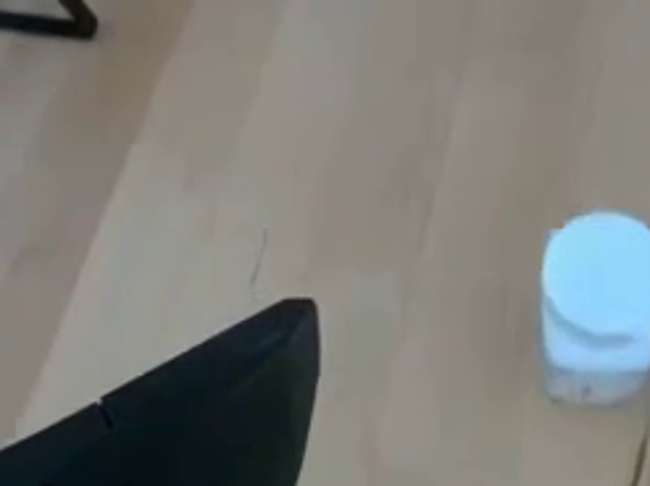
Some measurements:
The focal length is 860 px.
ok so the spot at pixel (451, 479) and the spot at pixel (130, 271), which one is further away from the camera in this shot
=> the spot at pixel (130, 271)
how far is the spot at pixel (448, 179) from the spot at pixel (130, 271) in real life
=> approx. 5.5 inches
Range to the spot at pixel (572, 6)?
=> approx. 15.0 inches
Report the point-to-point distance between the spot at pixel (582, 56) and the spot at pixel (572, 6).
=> approx. 1.1 inches
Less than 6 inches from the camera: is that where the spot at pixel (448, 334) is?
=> no
